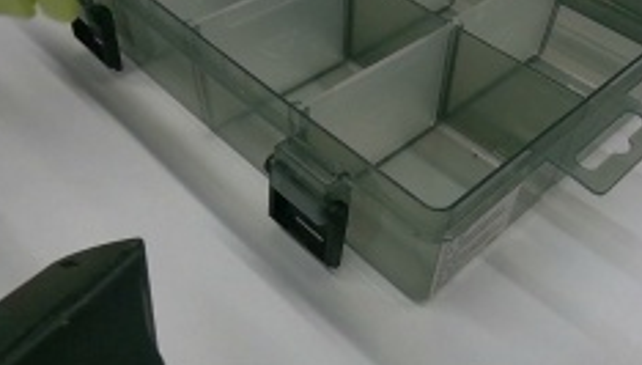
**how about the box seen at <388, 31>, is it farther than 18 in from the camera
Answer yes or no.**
no

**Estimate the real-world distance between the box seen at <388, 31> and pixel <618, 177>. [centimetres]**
Roughly 9.6 cm in a straight line.

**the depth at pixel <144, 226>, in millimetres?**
It's 184 mm away.

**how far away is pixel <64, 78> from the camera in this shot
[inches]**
The camera is 9.2 in from pixel <64, 78>.

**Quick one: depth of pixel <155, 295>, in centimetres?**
16.6 cm.

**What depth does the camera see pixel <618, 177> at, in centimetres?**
Depth: 15.0 cm.

